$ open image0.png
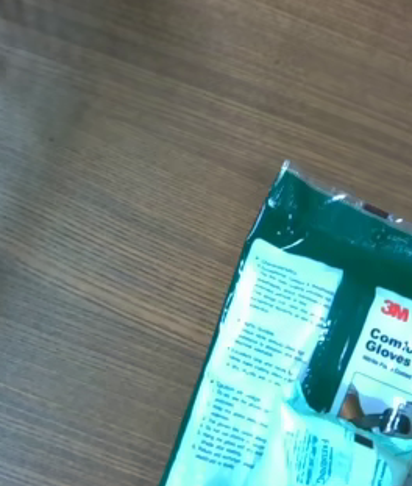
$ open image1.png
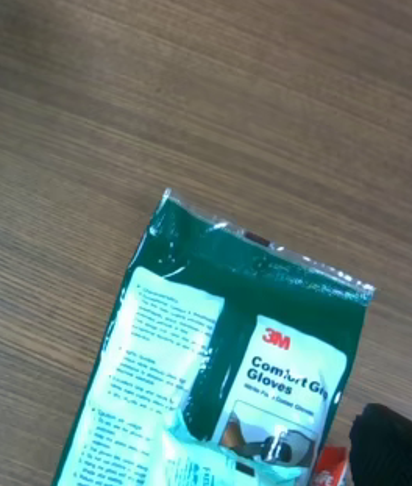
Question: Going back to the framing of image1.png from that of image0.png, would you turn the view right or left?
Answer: Right.

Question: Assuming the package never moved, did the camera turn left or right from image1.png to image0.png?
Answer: Left.

